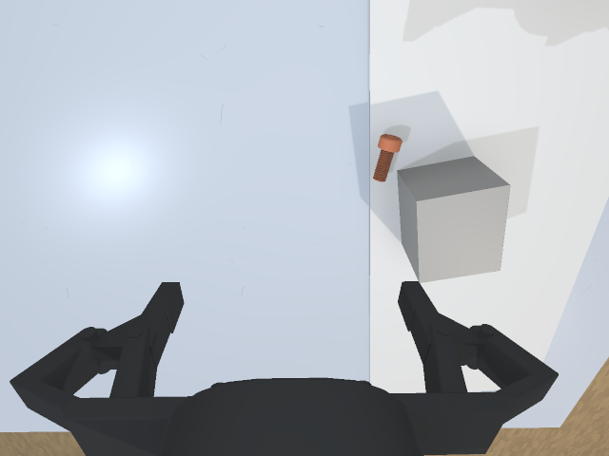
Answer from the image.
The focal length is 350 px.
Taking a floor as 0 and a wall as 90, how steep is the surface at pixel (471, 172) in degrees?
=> 90 degrees
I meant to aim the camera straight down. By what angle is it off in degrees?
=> 31 degrees
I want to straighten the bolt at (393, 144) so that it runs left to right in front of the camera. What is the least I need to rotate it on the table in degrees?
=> 81 degrees
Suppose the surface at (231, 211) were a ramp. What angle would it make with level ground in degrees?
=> 0 degrees
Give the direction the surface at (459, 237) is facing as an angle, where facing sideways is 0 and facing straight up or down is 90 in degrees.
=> 90 degrees
